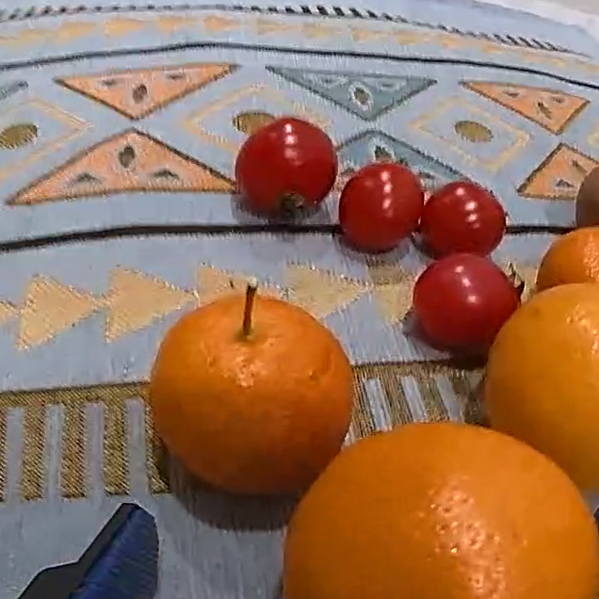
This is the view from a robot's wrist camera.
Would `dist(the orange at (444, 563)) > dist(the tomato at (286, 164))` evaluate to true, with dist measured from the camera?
no
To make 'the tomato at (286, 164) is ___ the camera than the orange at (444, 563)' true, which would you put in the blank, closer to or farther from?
farther from
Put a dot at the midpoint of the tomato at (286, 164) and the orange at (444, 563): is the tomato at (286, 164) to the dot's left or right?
left
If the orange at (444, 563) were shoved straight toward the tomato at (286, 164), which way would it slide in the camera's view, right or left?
left
